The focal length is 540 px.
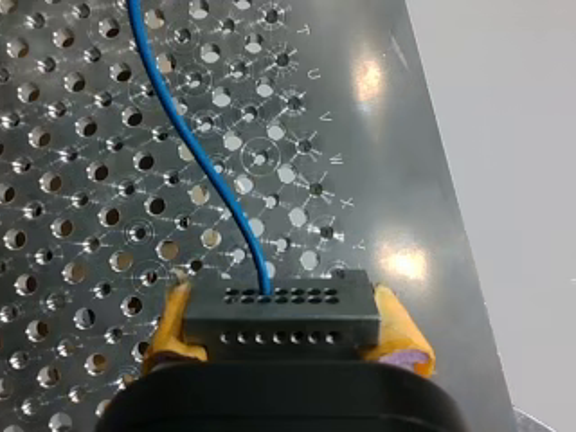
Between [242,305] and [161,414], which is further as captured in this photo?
[242,305]

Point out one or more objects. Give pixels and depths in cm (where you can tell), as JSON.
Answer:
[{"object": "cable", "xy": [197, 152]}, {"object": "connector", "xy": [281, 315], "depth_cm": 10.8}]

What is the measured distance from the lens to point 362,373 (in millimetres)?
80

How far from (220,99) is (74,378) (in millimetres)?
136

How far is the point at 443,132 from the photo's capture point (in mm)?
255

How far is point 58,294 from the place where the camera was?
228mm

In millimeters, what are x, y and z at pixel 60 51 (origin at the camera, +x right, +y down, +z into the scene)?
(-99, -71, 235)

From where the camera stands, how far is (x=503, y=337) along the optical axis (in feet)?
0.834

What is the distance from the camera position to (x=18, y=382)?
223 millimetres

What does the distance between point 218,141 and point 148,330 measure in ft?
0.288

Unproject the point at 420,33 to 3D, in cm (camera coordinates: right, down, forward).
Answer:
(6.1, -8.4, 25.6)

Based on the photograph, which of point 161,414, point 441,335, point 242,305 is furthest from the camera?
point 441,335

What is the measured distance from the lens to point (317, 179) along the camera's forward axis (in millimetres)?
243

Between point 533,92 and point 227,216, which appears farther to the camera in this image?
point 533,92

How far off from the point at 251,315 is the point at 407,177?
0.157 m

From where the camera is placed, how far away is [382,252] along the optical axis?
24.4 cm

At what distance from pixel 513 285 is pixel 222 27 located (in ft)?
0.584

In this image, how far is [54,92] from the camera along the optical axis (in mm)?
234
